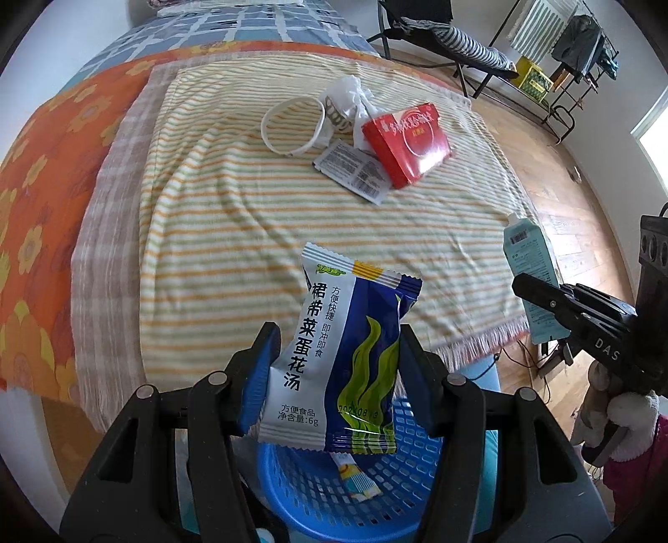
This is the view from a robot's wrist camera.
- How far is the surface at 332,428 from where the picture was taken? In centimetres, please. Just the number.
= 9.0
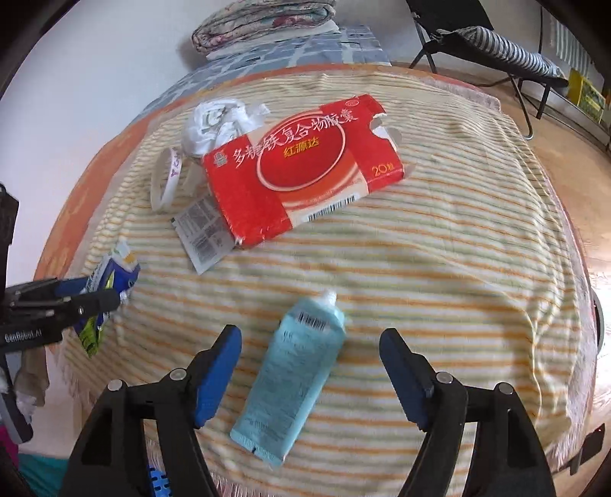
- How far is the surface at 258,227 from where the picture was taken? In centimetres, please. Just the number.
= 14.8
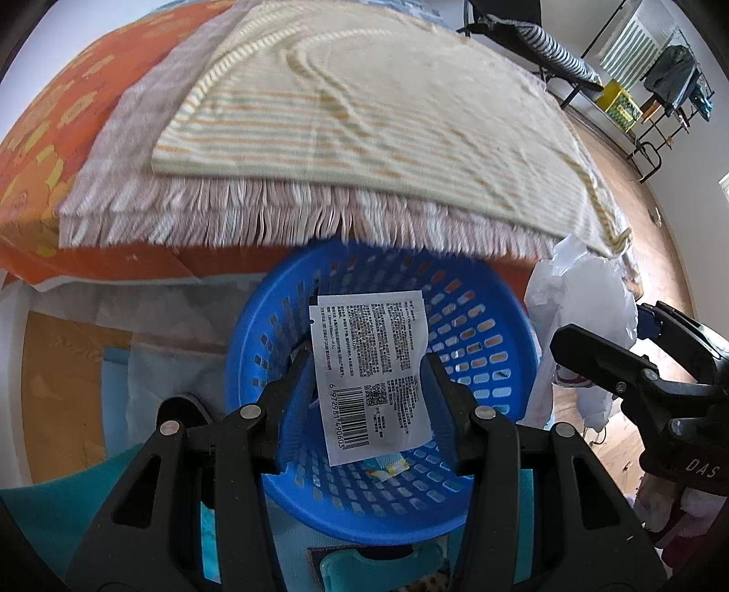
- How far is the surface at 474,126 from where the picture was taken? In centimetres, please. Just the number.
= 21.8
